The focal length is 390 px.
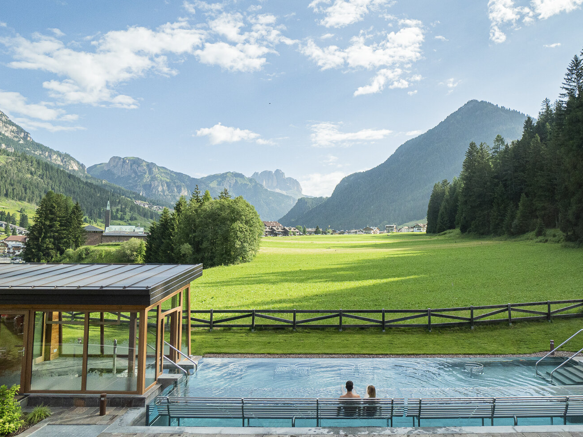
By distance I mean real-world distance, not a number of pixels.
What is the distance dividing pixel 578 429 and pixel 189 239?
6539cm

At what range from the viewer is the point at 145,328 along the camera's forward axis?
12401 mm

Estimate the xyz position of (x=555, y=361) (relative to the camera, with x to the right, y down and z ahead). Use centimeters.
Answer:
(1056, 574, 1466)

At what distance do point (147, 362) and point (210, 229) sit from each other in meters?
51.7

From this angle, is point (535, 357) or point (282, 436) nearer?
point (282, 436)

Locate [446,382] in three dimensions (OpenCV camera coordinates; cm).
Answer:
(549, 578, 1348)

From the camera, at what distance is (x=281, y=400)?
10.8 m

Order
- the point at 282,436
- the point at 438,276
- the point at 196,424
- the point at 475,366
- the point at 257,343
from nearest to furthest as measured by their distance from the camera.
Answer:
the point at 282,436 < the point at 196,424 < the point at 475,366 < the point at 257,343 < the point at 438,276

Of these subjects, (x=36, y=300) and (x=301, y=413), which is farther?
(x=36, y=300)

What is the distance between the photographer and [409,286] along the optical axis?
32.9 metres

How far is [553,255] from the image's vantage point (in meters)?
44.6

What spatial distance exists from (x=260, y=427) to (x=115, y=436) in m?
3.41

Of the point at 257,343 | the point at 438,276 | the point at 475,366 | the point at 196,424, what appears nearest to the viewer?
the point at 196,424

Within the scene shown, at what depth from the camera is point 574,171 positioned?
49.2 meters

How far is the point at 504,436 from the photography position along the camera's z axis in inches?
351

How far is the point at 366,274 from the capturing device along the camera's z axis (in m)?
42.5

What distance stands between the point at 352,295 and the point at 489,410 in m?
20.7

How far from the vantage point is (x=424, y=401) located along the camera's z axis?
10.4 metres

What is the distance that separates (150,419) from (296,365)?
5.81 meters

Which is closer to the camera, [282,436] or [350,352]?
[282,436]

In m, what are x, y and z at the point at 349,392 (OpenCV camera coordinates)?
(1.79, 5.18, 11.86)

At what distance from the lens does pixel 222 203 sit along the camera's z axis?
221ft

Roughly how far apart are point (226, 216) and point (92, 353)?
173 ft
